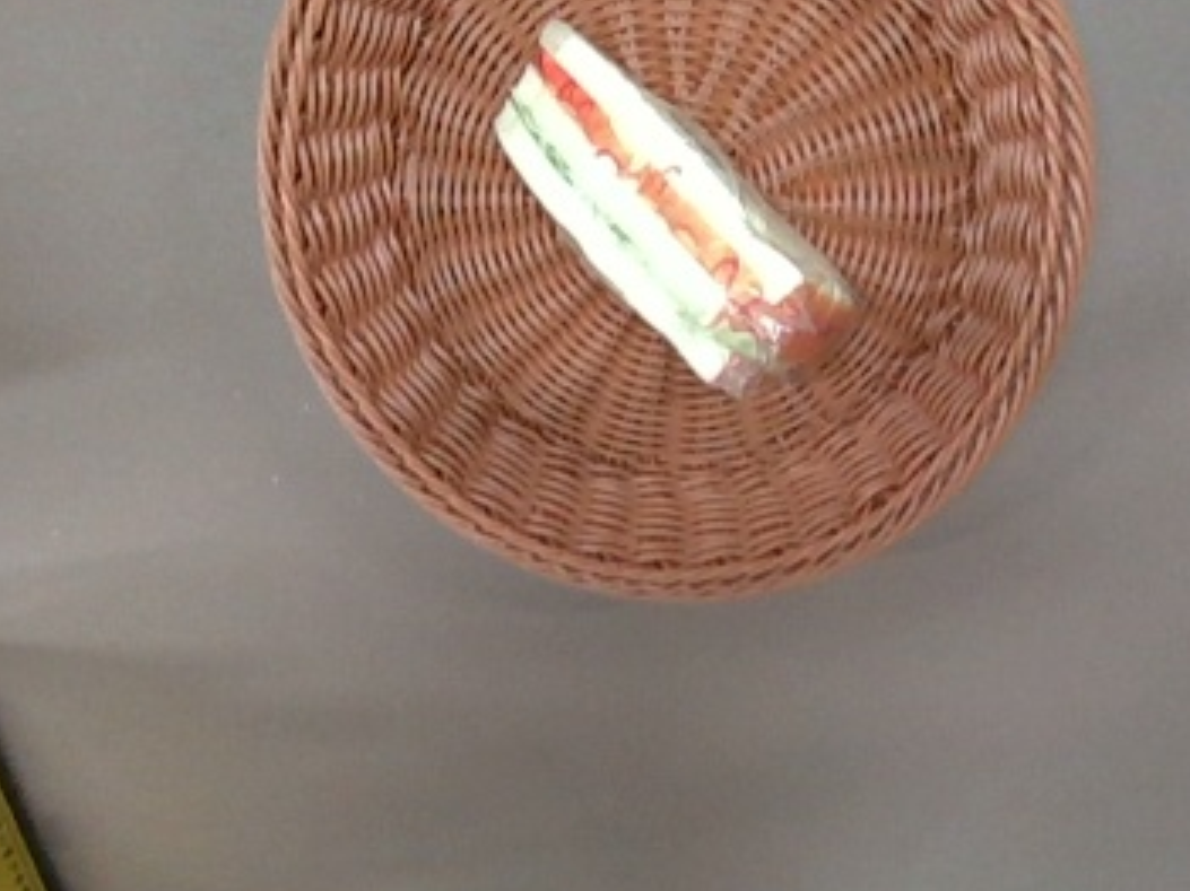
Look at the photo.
For my lab report, what is the width of the sandwich?
A) 8.7 centimeters
B) 14.0 centimeters
C) 3.3 centimeters
D) 5.4 centimeters
D
Which one is closer up, the sandwich or the basket?
A) the sandwich
B) the basket
A
